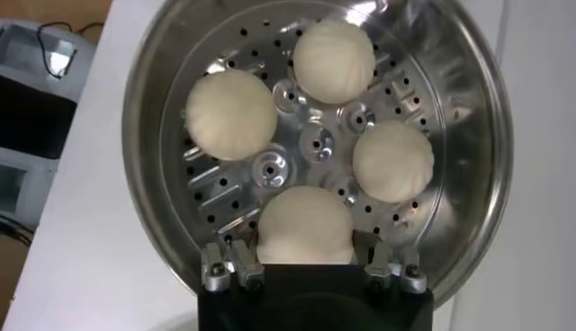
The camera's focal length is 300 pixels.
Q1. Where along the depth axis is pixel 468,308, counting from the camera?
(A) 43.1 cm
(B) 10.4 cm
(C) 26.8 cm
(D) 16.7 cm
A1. A

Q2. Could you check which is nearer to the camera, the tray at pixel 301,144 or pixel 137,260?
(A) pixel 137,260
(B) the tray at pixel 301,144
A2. B

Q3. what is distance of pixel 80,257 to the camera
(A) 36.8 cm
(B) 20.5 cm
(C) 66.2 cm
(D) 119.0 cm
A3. A

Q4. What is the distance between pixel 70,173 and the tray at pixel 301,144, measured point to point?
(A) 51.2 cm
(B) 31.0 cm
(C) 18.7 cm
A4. B

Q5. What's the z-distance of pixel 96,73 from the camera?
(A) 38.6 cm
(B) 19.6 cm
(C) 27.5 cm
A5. A

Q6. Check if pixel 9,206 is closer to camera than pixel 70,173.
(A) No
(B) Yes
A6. A

